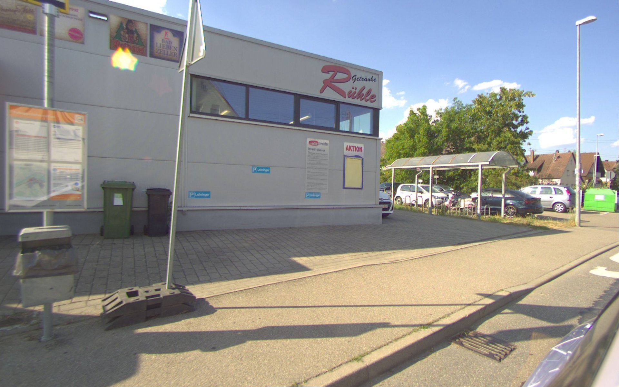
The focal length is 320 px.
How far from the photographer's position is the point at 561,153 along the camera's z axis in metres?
69.3

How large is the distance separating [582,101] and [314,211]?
1242cm

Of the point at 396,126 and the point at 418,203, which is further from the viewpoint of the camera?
the point at 396,126

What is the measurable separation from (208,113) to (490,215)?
13.3 meters

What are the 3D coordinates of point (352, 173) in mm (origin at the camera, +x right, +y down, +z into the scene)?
(1444, -459, 9704)

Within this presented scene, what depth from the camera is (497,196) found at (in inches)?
651

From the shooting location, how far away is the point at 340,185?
9462mm

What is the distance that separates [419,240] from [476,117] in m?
36.0

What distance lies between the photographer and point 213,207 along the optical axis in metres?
7.57

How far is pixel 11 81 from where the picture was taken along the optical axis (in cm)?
586

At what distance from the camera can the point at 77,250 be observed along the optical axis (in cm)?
500

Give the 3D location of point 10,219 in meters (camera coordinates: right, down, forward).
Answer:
(-5.38, 0.52, 5.84)

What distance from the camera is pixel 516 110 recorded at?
3367cm

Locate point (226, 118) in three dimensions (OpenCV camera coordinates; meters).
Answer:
(-1.93, -1.66, 7.79)

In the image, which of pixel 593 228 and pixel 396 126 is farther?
pixel 396 126

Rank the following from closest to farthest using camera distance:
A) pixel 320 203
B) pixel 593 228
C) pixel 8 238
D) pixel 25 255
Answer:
1. pixel 25 255
2. pixel 8 238
3. pixel 320 203
4. pixel 593 228

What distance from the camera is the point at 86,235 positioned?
20.2ft

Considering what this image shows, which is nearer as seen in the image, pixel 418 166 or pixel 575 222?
pixel 575 222

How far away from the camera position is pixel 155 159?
7.08 metres

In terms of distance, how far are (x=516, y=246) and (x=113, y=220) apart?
29.8ft

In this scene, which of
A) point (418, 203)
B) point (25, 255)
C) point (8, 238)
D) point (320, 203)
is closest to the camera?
point (25, 255)

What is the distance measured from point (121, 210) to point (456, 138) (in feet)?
132

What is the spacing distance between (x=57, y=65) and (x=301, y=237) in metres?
5.35
